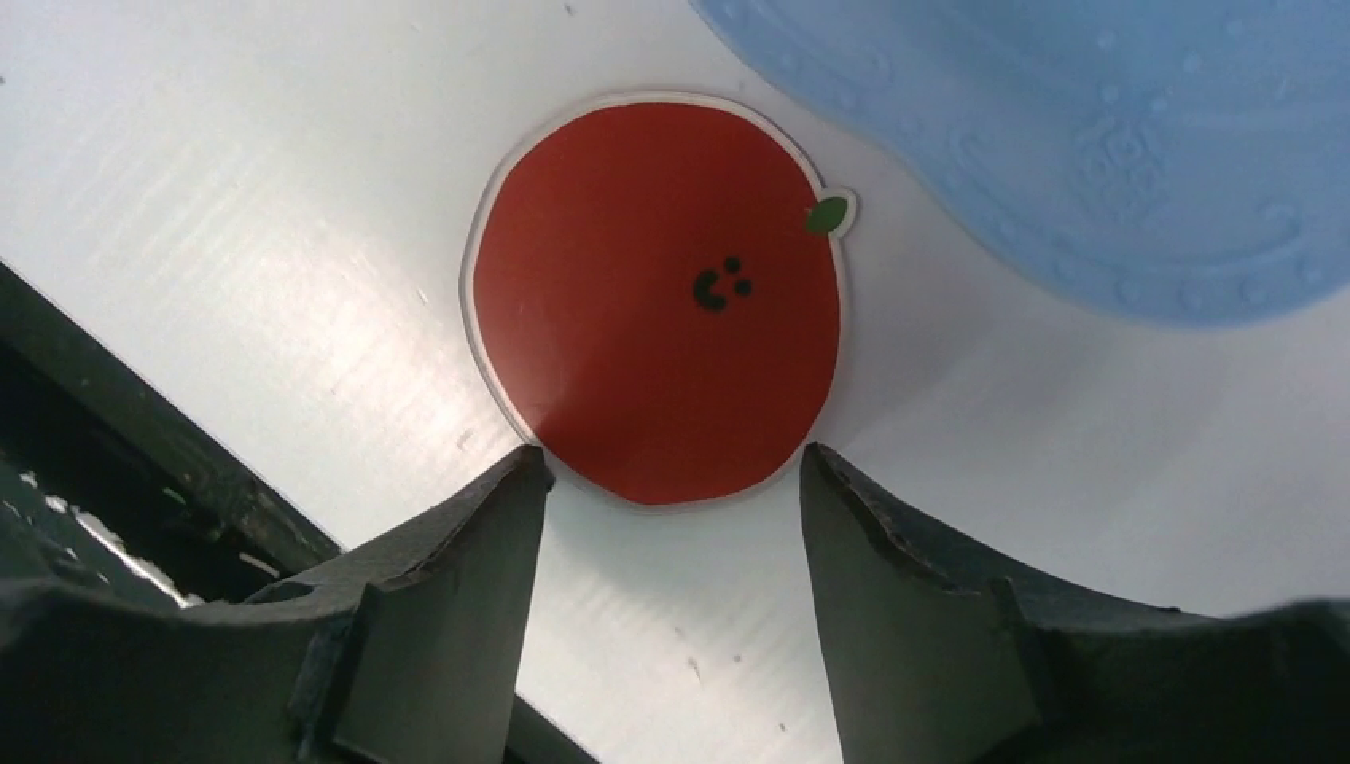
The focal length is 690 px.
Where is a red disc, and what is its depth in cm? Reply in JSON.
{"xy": [653, 287], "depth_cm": 14.4}
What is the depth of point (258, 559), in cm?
15.9
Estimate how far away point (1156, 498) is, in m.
0.15
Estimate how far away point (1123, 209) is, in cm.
13.4
